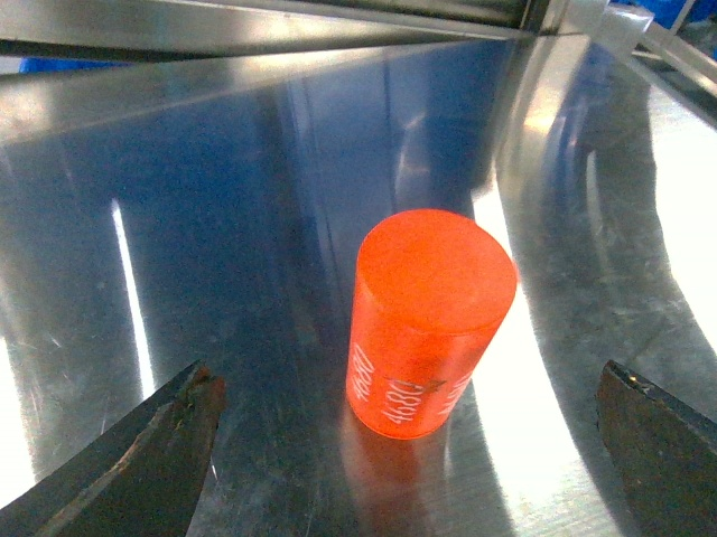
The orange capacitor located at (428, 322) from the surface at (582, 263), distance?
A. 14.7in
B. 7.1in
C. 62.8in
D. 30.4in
B.
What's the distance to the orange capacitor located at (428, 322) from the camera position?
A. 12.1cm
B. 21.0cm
A.
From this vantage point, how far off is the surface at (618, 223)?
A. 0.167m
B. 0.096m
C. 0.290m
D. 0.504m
C.
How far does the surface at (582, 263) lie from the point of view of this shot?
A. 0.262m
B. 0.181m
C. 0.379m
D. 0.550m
A.
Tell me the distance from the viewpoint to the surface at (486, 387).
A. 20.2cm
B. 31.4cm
A.
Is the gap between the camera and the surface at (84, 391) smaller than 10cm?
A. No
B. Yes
A.
